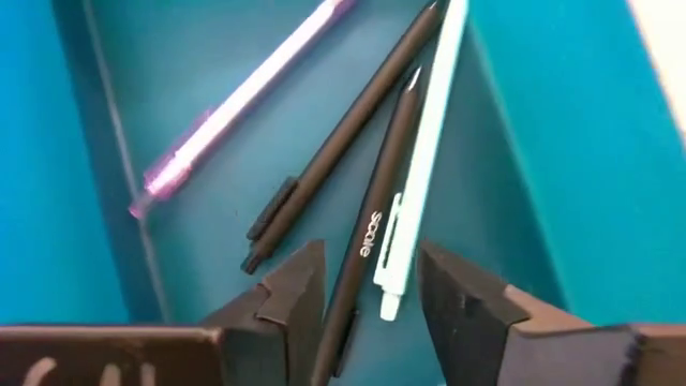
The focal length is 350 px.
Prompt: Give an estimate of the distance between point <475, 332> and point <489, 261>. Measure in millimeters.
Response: roughly 82 mm

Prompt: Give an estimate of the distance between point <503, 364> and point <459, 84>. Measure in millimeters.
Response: roughly 121 mm

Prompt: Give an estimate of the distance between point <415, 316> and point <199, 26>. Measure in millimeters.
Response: roughly 161 mm

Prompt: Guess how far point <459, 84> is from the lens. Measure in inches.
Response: roughly 5.9 in

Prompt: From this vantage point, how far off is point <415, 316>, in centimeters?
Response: roughly 14.5 cm

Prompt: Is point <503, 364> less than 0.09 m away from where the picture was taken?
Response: yes

